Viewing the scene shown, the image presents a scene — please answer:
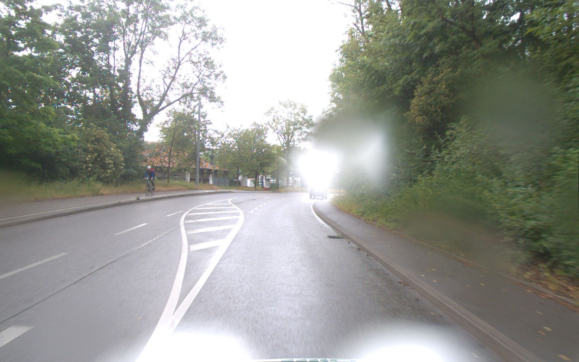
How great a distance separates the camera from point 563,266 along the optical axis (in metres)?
6.88

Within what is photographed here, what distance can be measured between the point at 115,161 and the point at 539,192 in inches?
1080

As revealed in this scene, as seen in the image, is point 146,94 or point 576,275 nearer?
point 576,275

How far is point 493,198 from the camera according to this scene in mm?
9021

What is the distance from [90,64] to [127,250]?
30022 mm

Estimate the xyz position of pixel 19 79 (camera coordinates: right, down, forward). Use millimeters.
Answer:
(-12120, -4143, 21458)

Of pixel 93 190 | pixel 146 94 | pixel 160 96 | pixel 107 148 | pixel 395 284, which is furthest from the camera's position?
pixel 146 94

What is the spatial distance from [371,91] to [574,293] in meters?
11.6

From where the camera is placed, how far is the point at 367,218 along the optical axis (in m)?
17.9

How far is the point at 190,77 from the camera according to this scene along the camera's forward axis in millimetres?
45383

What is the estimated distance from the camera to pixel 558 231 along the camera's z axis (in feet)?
22.0

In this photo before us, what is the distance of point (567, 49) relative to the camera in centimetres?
814

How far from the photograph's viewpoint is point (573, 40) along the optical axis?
7916mm

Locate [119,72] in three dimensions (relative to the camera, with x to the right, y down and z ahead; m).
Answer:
(-13.16, -7.54, 36.66)

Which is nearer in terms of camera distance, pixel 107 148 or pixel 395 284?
pixel 395 284

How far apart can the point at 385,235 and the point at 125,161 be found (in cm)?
2265

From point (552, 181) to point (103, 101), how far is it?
1519 inches

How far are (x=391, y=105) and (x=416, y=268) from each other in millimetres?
10014

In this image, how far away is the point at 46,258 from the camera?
8689mm

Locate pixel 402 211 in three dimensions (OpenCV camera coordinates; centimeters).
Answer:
(314, 93, 1417)

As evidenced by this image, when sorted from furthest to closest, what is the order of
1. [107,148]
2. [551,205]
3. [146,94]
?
[146,94] → [107,148] → [551,205]

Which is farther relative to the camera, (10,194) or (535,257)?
(10,194)

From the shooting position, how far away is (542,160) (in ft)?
25.4
